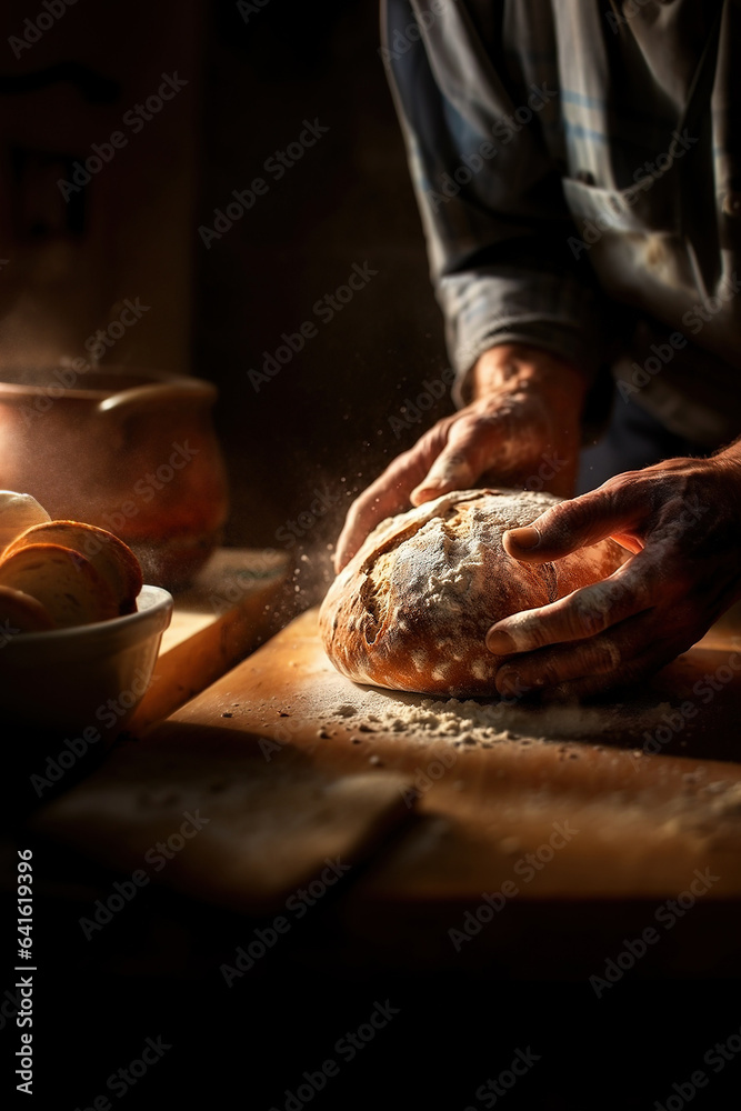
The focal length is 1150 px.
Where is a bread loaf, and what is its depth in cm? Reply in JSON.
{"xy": [444, 592], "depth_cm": 77.0}
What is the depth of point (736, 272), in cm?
96.1
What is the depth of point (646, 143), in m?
0.994
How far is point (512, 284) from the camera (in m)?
1.094
